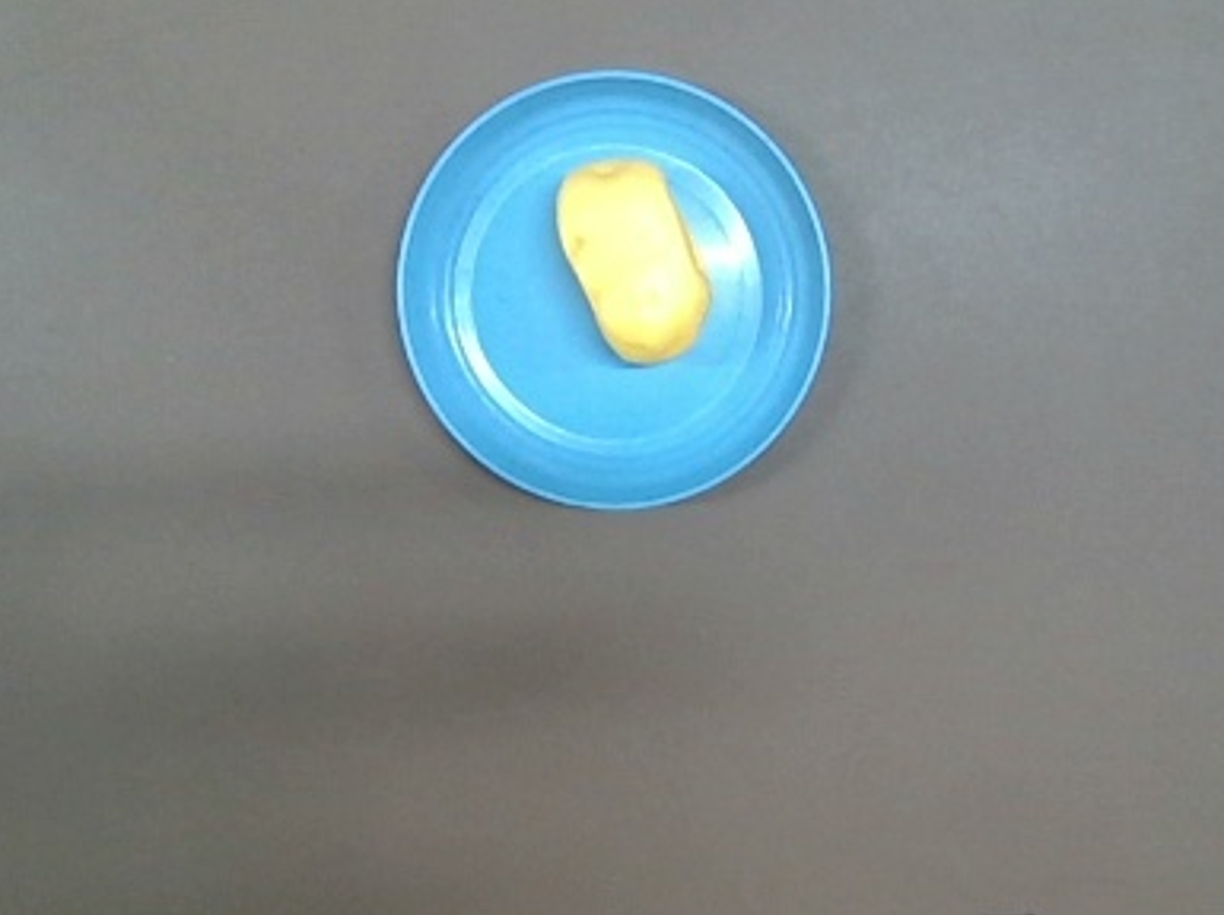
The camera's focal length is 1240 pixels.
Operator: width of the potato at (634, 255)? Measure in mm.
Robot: 51 millimeters
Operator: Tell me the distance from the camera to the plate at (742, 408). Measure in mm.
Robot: 573 millimeters
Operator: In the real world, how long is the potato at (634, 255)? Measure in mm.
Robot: 91 millimeters
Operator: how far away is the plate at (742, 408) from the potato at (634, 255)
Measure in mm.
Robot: 90 millimeters
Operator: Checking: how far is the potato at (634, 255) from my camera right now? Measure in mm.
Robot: 528 millimeters
